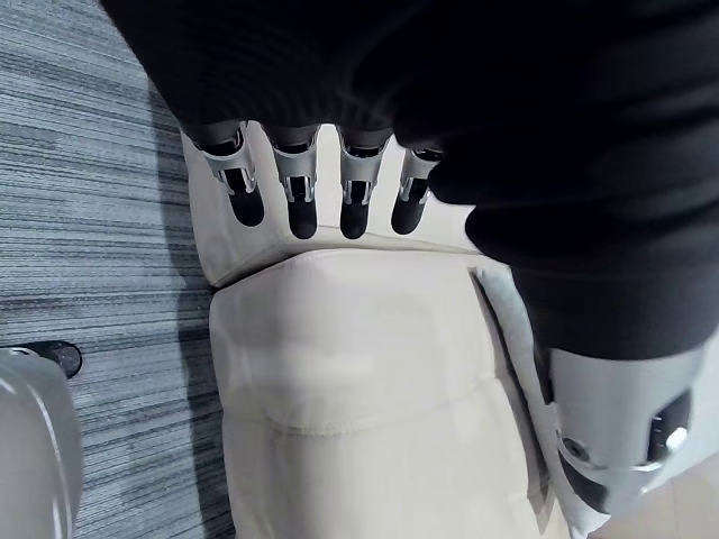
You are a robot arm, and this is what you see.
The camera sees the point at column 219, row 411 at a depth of 62.5 centimetres.
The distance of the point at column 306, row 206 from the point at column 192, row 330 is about 54.2 centimetres.
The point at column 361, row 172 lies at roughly 14.3 centimetres from the camera.
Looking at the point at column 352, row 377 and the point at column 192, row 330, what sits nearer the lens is the point at column 352, row 377.
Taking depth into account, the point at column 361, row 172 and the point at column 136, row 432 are 61.3 centimetres apart.
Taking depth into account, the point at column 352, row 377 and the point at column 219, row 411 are 39.7 centimetres apart.
